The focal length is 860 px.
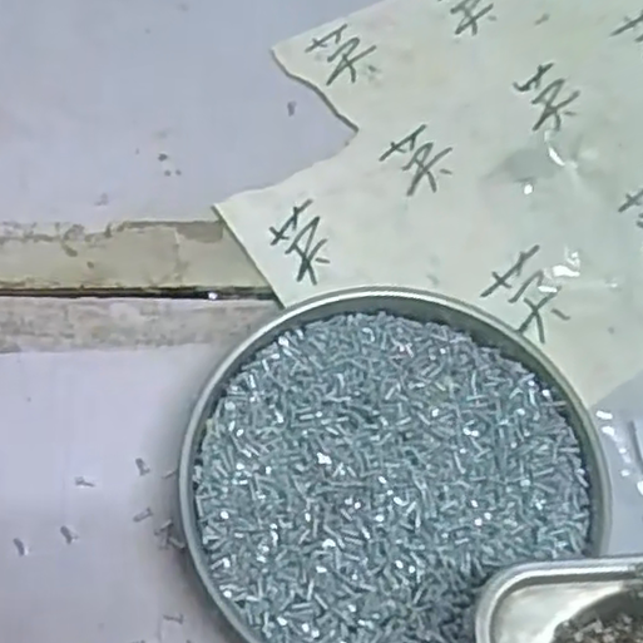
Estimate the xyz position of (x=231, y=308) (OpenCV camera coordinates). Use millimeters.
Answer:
(-35, -5, 332)

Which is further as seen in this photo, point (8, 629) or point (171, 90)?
point (171, 90)

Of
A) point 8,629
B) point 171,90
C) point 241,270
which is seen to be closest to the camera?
point 8,629

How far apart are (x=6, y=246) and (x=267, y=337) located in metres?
0.111

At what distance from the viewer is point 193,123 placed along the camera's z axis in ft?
1.211

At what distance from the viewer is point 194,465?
282mm

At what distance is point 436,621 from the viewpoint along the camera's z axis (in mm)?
265

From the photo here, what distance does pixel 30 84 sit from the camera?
37.1 cm

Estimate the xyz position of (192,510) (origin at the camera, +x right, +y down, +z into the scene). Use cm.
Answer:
(-4.2, 6.1, 27.7)

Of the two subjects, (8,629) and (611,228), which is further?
(611,228)

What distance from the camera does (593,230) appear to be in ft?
1.150

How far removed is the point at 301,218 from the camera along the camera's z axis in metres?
0.344

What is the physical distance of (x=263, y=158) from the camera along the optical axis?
0.362 meters

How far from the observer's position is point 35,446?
29.6cm

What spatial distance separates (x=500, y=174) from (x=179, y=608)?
0.705ft

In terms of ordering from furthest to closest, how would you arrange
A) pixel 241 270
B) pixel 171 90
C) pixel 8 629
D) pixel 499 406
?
pixel 171 90 → pixel 241 270 → pixel 499 406 → pixel 8 629

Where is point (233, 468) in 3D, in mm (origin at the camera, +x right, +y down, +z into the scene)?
(-29, 49, 285)

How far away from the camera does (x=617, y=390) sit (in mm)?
322

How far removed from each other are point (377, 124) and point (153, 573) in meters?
0.206

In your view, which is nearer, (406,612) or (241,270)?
(406,612)

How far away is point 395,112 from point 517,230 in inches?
3.03

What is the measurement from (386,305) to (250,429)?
0.223 ft

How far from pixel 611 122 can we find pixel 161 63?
202 mm
